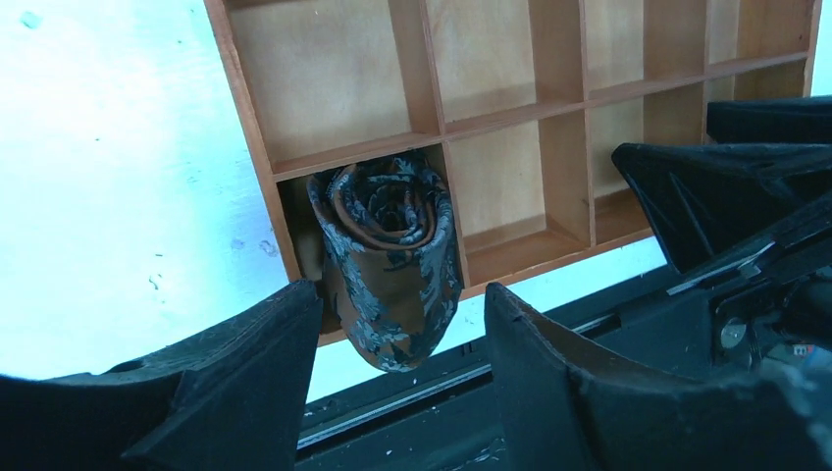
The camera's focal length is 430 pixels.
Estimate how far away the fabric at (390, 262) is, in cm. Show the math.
Actual span ≈ 9.8 cm
Edges: (373, 161), (409, 369)
Span in the image = √((409 − 373)² + (369 − 161)²) = 211 px
Depth = focal length × actual span ÷ span in the image = 430 × 9.8 ÷ 211 = 20.0 cm
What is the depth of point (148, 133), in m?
0.210
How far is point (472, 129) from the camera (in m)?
0.214
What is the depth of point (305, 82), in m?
0.226
